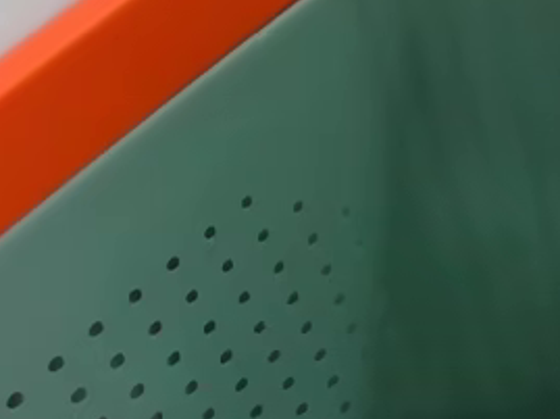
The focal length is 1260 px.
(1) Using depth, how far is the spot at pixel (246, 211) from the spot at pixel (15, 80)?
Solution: 2.4 inches
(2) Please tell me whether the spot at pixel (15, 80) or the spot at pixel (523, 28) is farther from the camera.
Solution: The spot at pixel (523, 28)
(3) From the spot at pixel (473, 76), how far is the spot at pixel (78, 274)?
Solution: 3.7 inches
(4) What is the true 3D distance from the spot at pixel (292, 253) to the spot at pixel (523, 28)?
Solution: 2.7 inches
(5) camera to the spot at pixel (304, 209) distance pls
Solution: 10.7 inches
